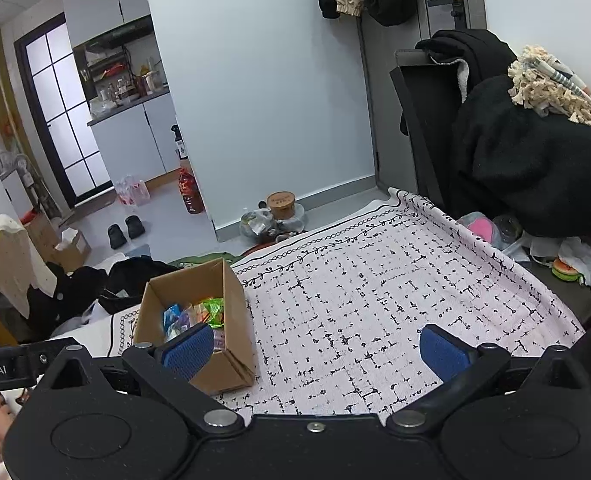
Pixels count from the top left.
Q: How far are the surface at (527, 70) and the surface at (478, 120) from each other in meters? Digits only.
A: 0.14
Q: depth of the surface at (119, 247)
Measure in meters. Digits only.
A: 1.81
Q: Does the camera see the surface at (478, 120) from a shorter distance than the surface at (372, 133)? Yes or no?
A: Yes.
